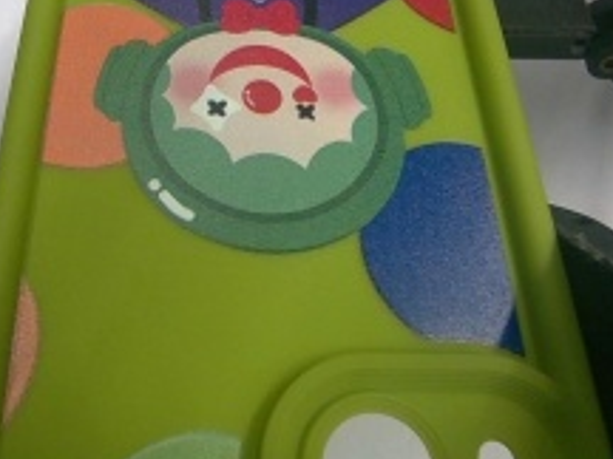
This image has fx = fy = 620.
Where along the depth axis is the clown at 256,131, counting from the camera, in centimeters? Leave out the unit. 8.0
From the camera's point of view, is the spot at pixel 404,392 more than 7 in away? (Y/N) N.
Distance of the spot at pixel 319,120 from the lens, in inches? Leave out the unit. 3.2
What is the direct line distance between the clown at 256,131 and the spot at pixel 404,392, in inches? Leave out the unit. 1.4
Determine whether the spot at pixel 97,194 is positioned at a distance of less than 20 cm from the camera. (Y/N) Y.
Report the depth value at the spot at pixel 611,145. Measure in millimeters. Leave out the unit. 226
